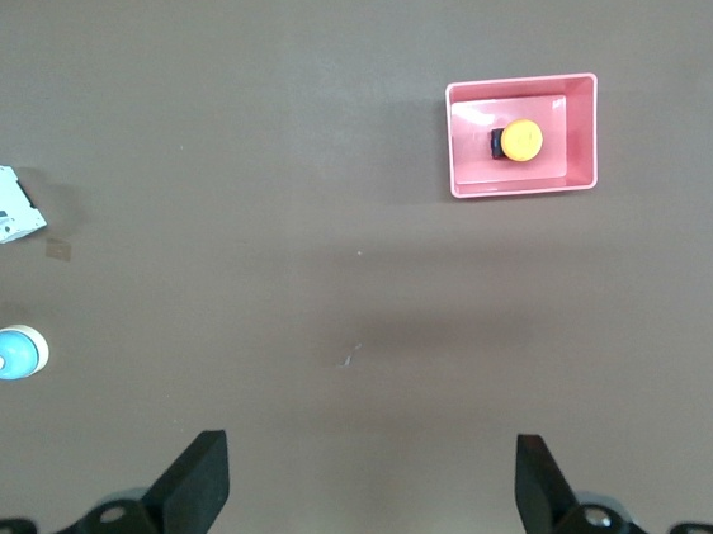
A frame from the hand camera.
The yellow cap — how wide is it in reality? Approximately 0.04 metres.
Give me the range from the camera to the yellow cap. Approximately 0.46 metres.
